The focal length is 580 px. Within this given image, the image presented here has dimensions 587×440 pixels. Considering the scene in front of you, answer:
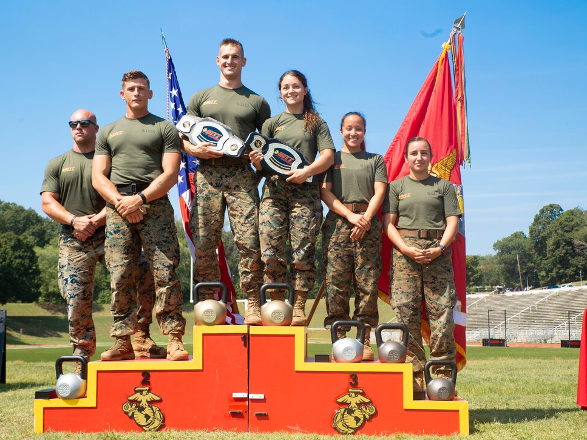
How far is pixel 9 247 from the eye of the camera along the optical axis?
173 feet

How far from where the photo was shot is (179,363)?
4.97m

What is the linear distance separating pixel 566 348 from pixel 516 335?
1359cm

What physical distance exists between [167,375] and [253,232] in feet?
4.86

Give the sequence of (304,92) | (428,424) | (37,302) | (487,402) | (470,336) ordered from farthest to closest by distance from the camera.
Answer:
(37,302), (470,336), (487,402), (304,92), (428,424)

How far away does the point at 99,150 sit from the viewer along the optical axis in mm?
5450

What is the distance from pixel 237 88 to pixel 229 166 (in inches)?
33.1

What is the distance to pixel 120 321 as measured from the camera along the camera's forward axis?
5.27m

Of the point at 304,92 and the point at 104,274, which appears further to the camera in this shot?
the point at 104,274

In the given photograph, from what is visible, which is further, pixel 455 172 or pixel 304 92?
pixel 455 172

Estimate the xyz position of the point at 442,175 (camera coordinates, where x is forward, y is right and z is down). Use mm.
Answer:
(7483, 1906, -566)

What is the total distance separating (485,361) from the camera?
16600mm

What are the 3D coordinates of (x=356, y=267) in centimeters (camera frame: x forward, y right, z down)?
(575, 61, 47)

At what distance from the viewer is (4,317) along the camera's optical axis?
390 inches

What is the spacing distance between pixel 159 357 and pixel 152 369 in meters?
0.71

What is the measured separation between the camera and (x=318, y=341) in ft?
98.5

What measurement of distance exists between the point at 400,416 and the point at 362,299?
126cm

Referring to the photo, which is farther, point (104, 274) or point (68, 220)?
point (104, 274)

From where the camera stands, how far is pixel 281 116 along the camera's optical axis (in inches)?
228

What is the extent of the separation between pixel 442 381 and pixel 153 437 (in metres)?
2.43

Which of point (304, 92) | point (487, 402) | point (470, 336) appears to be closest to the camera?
point (304, 92)

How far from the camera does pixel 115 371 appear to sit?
196 inches

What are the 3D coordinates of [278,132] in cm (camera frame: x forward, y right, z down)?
(572, -14, -86)
